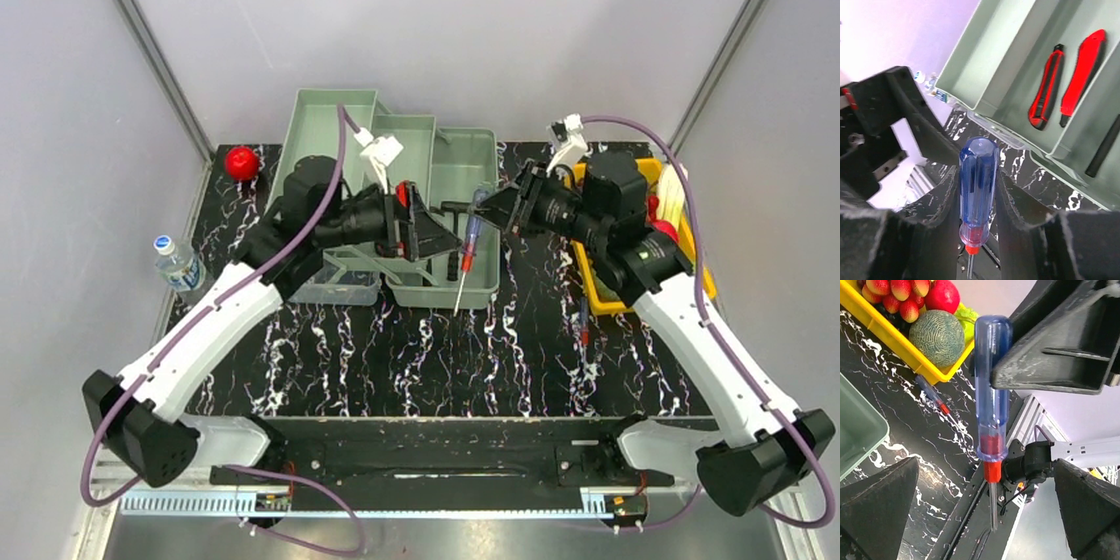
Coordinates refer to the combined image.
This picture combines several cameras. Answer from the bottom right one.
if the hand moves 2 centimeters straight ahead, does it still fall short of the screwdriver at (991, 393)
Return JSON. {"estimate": true}
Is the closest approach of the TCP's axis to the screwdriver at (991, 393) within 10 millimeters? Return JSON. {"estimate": false}
